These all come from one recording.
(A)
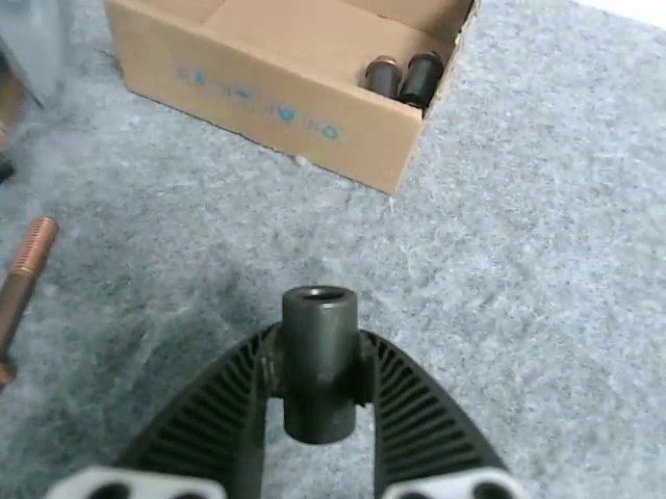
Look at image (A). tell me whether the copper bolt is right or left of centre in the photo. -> left
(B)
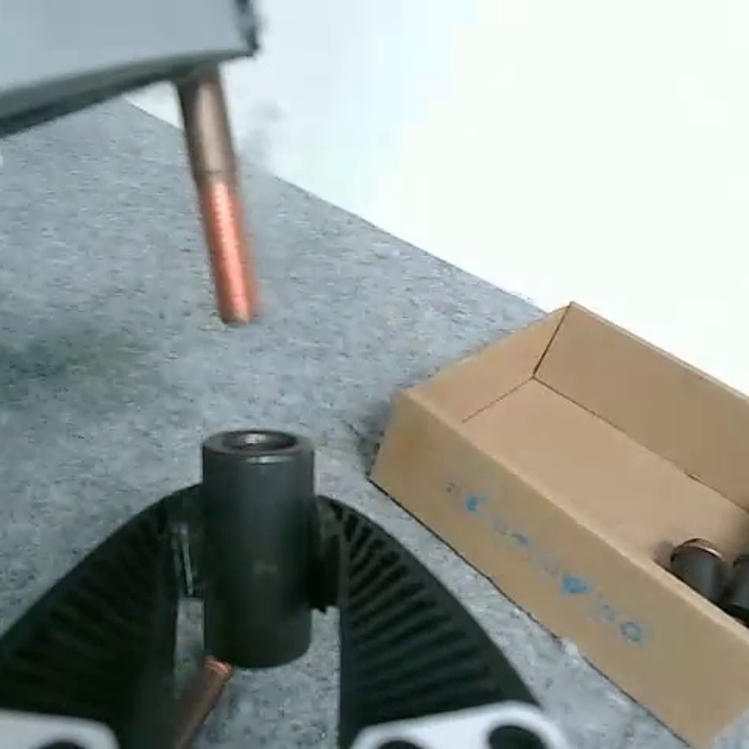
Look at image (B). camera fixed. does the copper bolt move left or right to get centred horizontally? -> right
